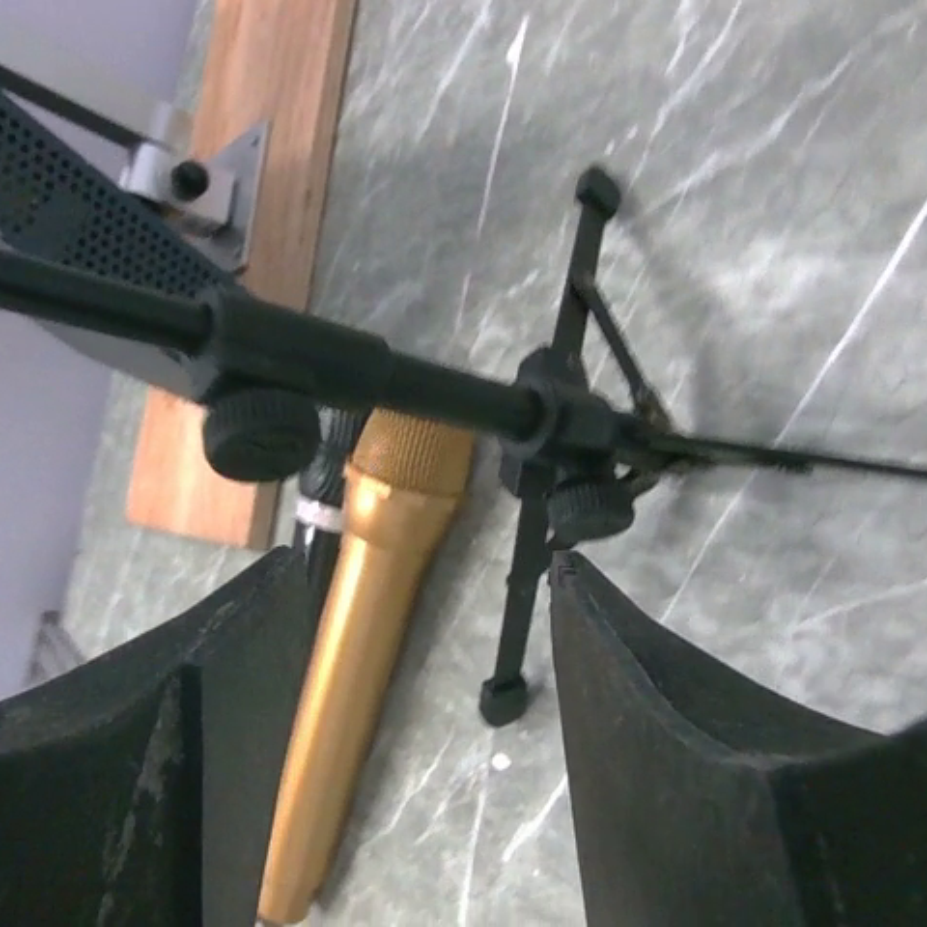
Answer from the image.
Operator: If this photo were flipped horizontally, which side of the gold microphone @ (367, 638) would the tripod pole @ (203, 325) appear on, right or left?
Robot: Right.
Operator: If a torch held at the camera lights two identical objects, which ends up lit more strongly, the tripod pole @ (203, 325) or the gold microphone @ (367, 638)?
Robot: The tripod pole.
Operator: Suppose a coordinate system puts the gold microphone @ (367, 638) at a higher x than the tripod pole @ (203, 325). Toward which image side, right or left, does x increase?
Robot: Right.
